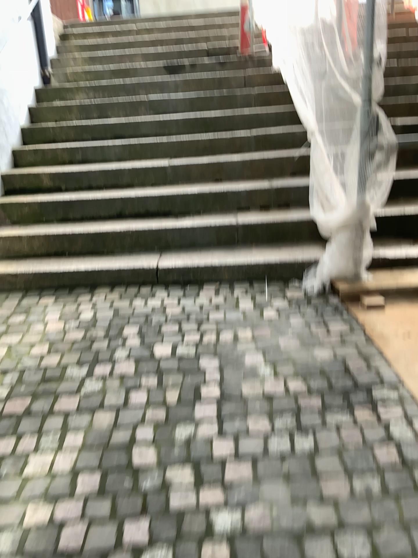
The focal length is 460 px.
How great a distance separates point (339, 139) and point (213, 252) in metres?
1.04

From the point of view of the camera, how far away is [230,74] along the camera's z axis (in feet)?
15.9

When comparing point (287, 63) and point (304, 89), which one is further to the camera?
point (287, 63)

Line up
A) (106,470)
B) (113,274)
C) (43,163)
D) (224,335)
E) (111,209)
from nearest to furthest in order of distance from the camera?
(106,470), (224,335), (113,274), (111,209), (43,163)

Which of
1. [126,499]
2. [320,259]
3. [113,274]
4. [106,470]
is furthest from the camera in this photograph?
[113,274]

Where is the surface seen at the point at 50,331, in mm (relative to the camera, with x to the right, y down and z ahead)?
(-847, 313, 2486)

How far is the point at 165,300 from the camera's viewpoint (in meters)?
2.71

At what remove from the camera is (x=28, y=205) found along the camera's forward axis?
134 inches

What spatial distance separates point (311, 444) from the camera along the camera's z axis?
1693mm

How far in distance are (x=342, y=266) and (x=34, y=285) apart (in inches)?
75.2

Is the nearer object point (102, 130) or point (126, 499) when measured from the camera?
point (126, 499)

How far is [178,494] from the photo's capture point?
5.06 feet

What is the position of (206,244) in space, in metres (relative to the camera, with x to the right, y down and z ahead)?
(-0.01, -0.19, 3.14)

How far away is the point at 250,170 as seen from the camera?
145 inches

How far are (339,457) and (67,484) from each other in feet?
3.13

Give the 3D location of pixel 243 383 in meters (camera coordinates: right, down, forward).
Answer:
(0.16, 0.48, 2.01)

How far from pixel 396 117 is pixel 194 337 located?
9.59ft

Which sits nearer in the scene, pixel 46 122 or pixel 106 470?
pixel 106 470

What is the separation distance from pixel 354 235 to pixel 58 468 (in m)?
1.90

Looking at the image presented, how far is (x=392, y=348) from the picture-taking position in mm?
2115

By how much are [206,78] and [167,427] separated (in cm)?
399

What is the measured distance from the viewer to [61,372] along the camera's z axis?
85.0 inches

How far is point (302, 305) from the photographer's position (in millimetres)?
2578
